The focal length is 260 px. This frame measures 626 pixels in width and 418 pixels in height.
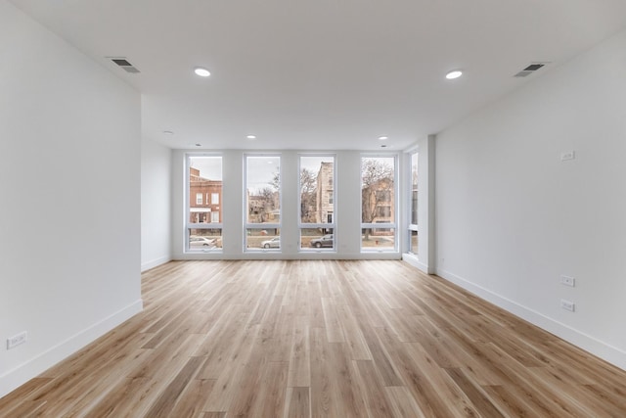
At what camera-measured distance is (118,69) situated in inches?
114

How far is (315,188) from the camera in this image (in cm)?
718

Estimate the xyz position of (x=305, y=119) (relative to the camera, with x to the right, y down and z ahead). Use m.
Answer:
(-0.13, -1.52, 4.52)

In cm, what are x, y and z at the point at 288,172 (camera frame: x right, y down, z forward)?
(-67, -97, 705)

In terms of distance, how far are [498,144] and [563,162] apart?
990 millimetres

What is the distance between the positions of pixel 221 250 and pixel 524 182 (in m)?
6.50

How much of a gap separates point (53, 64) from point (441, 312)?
190 inches

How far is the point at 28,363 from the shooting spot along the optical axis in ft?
6.72

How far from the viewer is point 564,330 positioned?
2723 millimetres

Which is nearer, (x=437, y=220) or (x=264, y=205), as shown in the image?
(x=437, y=220)

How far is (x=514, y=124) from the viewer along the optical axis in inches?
134

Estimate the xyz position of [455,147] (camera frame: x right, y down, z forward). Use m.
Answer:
(2.59, -1.12, 4.80)

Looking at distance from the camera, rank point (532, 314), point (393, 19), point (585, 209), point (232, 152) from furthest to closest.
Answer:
point (232, 152) > point (532, 314) > point (585, 209) > point (393, 19)

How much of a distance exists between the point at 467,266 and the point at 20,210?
215 inches

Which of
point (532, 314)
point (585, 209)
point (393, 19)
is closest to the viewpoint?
point (393, 19)

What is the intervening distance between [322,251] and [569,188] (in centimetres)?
524

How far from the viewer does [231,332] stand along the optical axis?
285cm

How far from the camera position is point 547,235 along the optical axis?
297 centimetres

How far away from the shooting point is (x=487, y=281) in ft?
12.7

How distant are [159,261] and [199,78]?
194 inches

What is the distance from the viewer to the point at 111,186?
9.75ft

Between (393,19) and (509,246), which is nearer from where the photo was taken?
(393,19)

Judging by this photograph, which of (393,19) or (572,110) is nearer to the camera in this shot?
(393,19)
